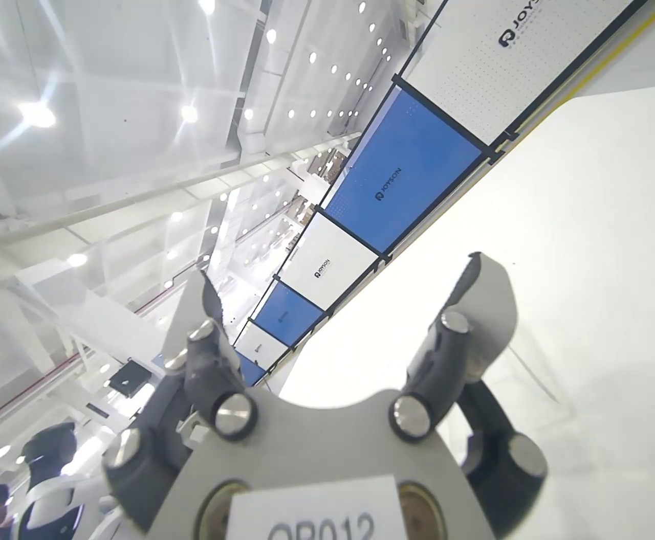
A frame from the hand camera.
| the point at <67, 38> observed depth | 3.6 m |
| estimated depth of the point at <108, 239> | 5.0 m |
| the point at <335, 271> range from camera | 3.2 m |
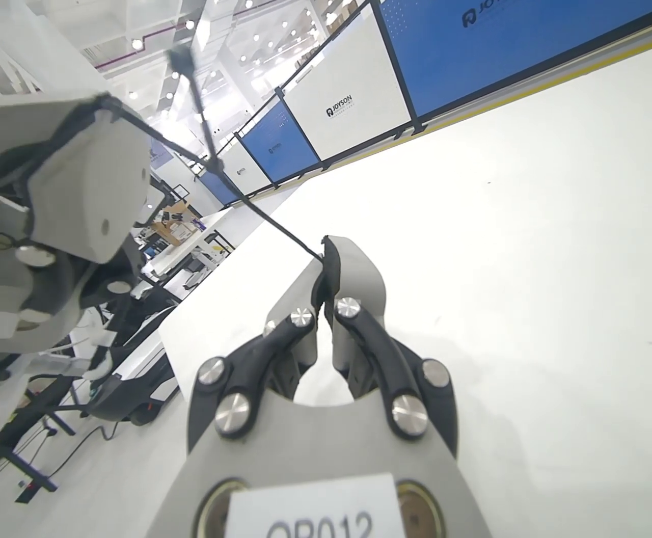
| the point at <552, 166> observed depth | 0.2 m |
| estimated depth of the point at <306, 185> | 0.7 m |
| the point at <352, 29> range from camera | 1.9 m |
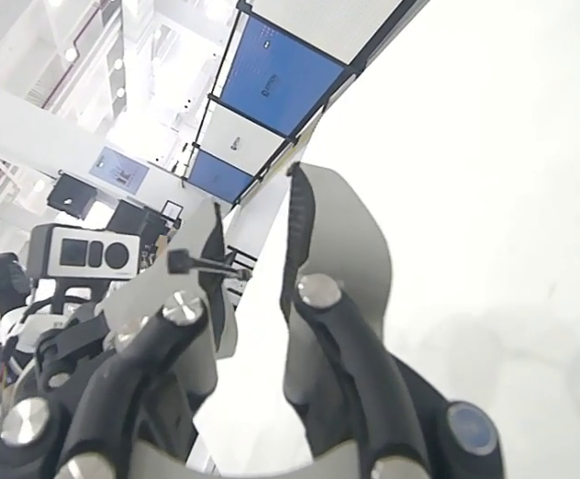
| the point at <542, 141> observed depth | 0.2 m |
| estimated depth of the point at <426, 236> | 0.3 m |
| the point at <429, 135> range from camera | 0.3 m |
